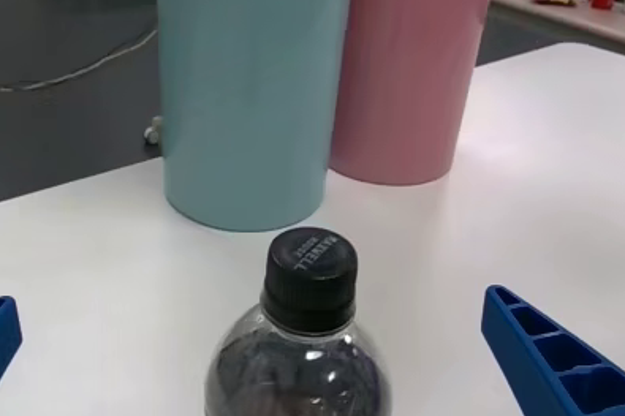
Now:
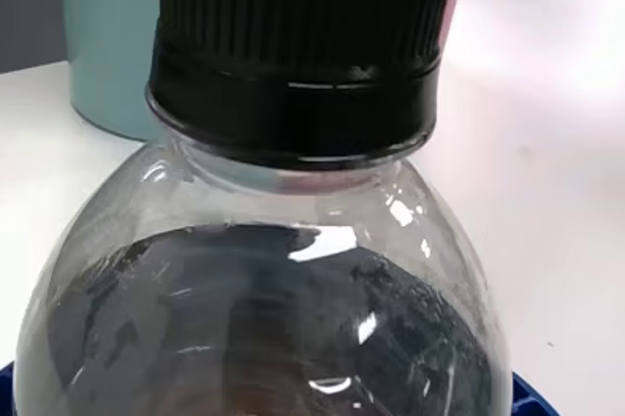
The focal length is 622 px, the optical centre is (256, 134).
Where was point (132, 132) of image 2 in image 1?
[212, 221]
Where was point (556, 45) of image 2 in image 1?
[561, 133]
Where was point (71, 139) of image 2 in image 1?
[168, 226]
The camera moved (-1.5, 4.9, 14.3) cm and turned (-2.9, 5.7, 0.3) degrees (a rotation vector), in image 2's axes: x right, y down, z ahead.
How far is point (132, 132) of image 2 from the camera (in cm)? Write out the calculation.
Same point in image 1: (212, 221)
Lens distortion: small
Without the rotation = (212, 221) rotated by (2.9, -5.7, -0.3) degrees = (150, 190)
Shift in y = 190 − 132 = 58 px
Pixels from centre = 190 − 134 = 56 px
Depth = (focal length × move down − pixels from centre × move ahead) / shift = (622 × 4.9 − 56 × 14.3) / 58 = (3047.8 − 800.8) / 58 = 2247 / 58 = 38.7 cm
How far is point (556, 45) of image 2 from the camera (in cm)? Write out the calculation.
Same point in image 1: (561, 133)
Lens distortion: small
Without the rotation = (561, 133) rotated by (2.9, -5.7, -0.3) degrees = (488, 101)
Shift in x = 488 − 556 = -68 px
Pixels from centre = 488 − 256 = 232 px
Depth = (focal length × move right − pixels from centre × move ahead) / shift = (622 × (-1.5) − 232 × 14.3) / (-68) = (-933 − 3317.6) / (-68) = -4250.6 / (-68) = 62.5 cm
